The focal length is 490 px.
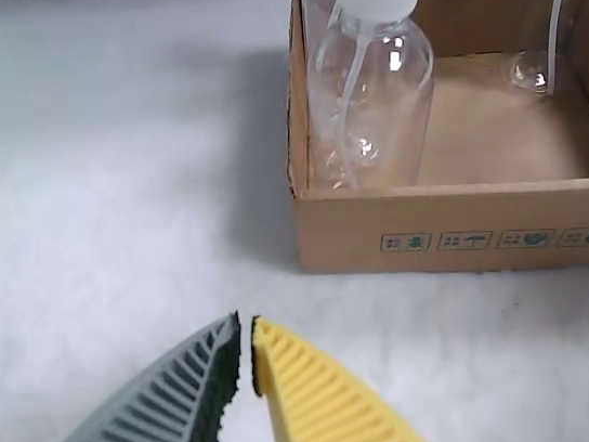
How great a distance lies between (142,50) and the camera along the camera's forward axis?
0.373 metres

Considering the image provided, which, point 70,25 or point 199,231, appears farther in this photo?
point 70,25

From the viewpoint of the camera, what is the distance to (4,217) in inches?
11.26

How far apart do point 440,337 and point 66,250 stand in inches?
7.97

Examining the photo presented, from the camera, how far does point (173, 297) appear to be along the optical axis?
24.7 cm

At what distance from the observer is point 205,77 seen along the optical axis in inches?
13.75

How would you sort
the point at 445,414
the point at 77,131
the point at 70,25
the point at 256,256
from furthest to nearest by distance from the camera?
the point at 70,25 > the point at 77,131 > the point at 256,256 > the point at 445,414

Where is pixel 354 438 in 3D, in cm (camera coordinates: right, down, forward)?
(1.1, 4.1, 9.3)

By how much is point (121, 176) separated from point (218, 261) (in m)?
0.092

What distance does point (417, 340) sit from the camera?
23.1 cm

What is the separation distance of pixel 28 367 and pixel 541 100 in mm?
339

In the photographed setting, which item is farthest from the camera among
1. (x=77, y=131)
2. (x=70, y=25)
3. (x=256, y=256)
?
(x=70, y=25)

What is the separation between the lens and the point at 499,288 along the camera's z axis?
0.805 feet

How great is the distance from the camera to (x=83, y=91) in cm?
35.0

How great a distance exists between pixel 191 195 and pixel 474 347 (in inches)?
6.77

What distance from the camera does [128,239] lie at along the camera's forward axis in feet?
0.888

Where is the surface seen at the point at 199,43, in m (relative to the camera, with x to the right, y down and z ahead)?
(-0.072, -0.135, 0.373)

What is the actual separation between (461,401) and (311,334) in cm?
7.2

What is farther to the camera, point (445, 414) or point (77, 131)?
point (77, 131)

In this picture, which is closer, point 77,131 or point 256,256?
point 256,256

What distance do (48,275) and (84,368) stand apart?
6.2 cm

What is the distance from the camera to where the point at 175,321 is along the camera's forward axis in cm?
24.2

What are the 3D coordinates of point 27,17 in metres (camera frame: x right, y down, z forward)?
(-0.229, -0.174, 0.415)
